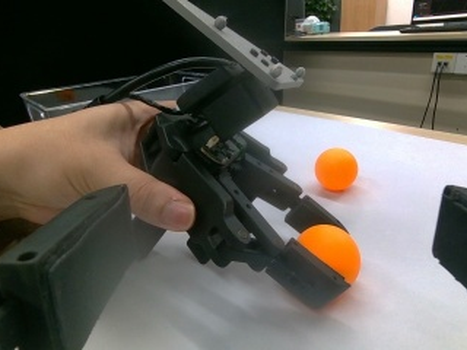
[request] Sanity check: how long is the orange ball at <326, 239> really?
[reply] Best guess, 3.4 centimeters.
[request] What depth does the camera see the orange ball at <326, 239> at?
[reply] Roughly 17.6 centimeters from the viewpoint.
